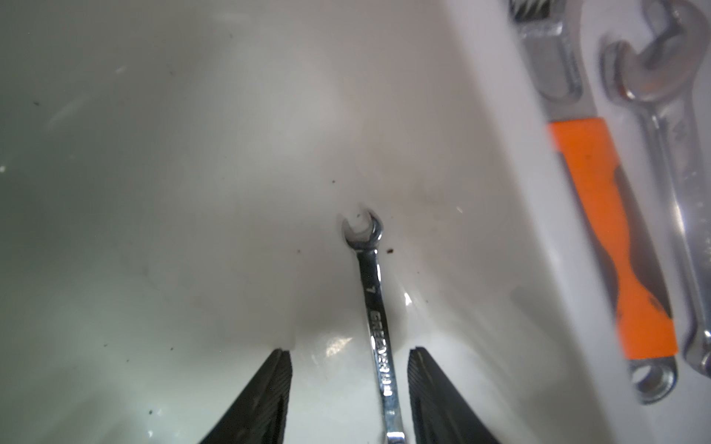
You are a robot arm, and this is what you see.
### In the direction the gripper is pointing, how far off is the wrench seen at (364, 241)?
0.018 m.

### How far is the wrench seen at (364, 241) laterally from where the fingertips are?
Right by 0.004 m.

### Report the wrench seen at (364, 241)'s offset above or below the gripper's aim line in the tool frame.
Up by 0.038 m.

